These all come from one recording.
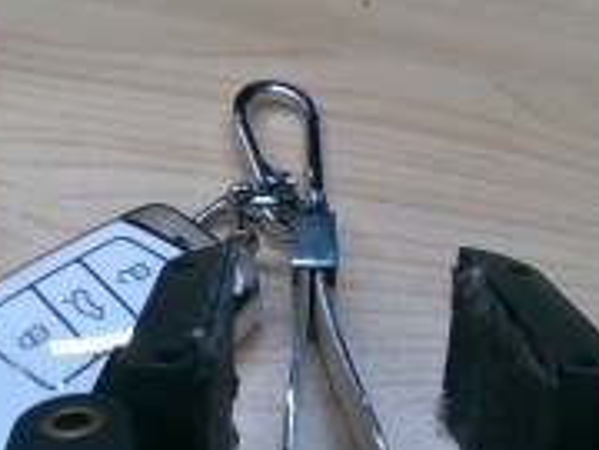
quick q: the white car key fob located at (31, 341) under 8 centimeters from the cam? No
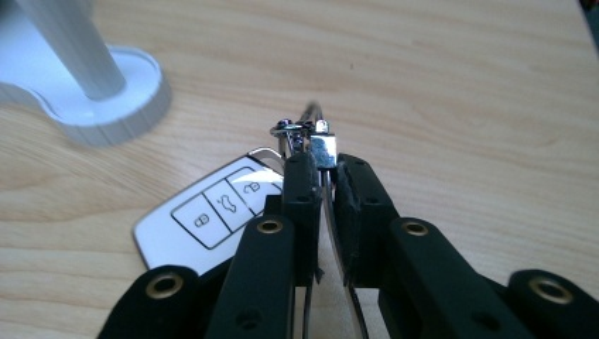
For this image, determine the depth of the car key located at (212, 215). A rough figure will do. Roughly 12 centimeters from the viewpoint.
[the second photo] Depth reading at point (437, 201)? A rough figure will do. That's 14 centimeters.
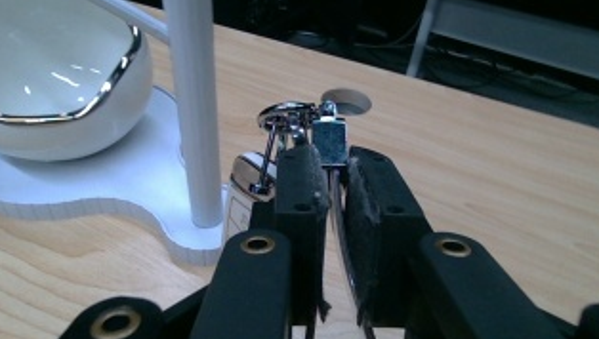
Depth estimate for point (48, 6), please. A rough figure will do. 29 centimeters from the camera.
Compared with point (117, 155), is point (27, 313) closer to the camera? Yes
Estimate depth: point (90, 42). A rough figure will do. About 31 centimeters from the camera.
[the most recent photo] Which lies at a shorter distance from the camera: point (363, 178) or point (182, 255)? Going with point (363, 178).
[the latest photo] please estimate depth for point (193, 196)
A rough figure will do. 25 centimeters or so.
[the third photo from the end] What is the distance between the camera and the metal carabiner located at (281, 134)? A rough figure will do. Depth: 18 centimeters.
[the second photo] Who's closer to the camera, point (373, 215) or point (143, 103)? Point (373, 215), it seems.
